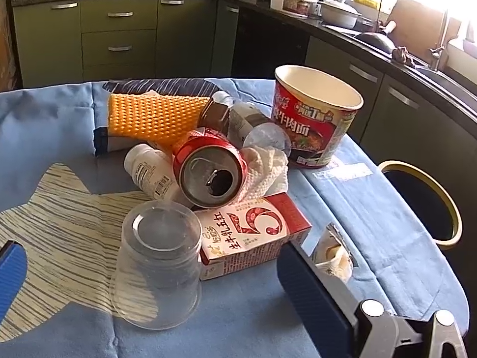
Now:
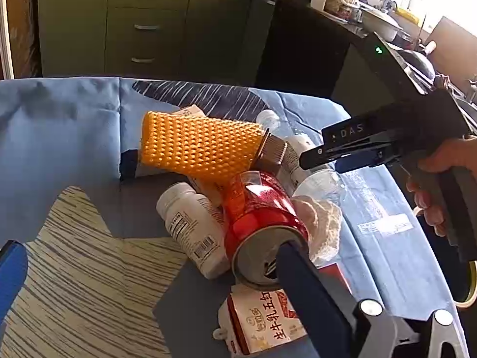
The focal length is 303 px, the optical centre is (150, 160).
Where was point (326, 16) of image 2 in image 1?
[286, 14]
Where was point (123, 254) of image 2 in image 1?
[100, 205]
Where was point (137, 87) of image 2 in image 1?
[106, 87]
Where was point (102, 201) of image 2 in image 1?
[82, 171]
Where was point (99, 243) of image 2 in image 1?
[80, 199]
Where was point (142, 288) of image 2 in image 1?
[117, 228]
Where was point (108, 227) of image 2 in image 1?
[87, 187]
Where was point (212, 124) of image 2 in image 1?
[164, 99]
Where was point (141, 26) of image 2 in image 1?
[115, 48]
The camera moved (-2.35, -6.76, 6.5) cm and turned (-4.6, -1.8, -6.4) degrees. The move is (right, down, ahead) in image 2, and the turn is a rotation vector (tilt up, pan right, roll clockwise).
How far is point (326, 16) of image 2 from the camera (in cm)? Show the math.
Same point in image 1: (286, 14)
Lens distortion: too large to triangulate
Estimated depth ≈ 102.2 cm
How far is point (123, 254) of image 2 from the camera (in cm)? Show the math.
Same point in image 1: (100, 205)
Lens distortion: small
Corrected for the turn = (100, 205) rotated by (4.6, 1.8, 6.4) degrees = (107, 175)
Disparity in y = 175 − 254 = -79 px
Pixels from centre = 175 − 160 = 15 px
Depth = (focal length × move down − pixels from centre × move ahead) / disparity = (303 × (-6.76) − 15 × 6.5) / (-79) = (-2048.28 − 97.5) / (-79) = -2145.78 / (-79) = 27.2 cm
